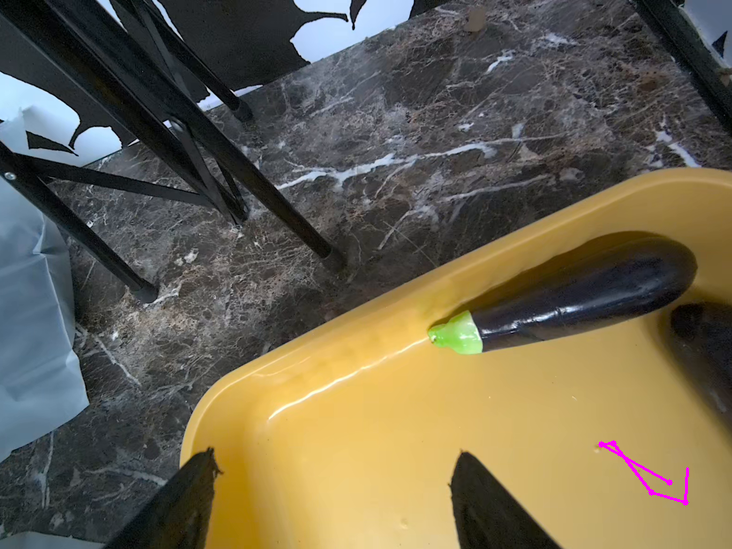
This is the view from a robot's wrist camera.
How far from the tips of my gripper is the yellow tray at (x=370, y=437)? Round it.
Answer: 16 centimetres
